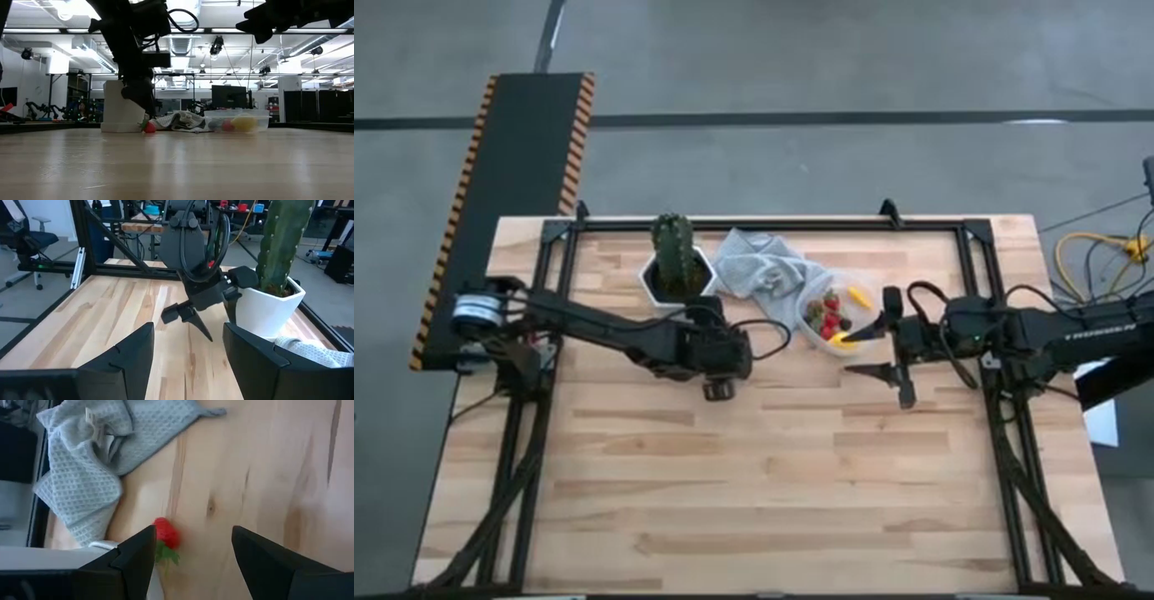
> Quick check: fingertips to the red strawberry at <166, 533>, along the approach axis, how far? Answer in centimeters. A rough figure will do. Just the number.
6
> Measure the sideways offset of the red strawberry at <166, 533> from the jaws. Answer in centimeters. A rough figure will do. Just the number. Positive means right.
-2
